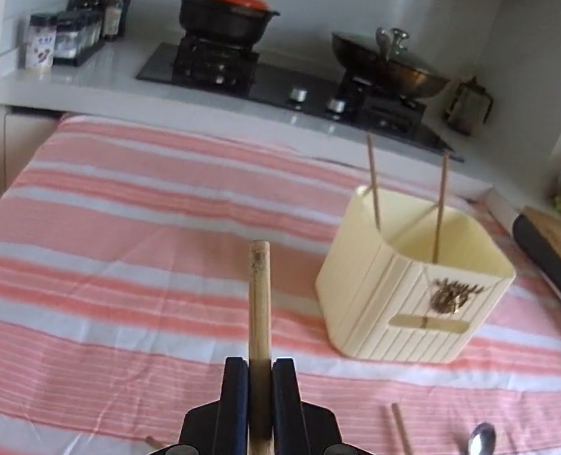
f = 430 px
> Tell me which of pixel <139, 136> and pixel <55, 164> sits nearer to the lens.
pixel <55, 164>
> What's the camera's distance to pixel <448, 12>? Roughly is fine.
~122 centimeters
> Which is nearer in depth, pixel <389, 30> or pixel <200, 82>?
pixel <200, 82>
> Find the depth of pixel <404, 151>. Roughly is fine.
~87 centimeters
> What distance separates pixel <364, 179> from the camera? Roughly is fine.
~81 centimeters
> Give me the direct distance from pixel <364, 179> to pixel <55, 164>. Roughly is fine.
~54 centimeters
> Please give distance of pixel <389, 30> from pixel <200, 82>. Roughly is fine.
~73 centimeters
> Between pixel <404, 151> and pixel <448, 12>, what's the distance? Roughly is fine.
~73 centimeters
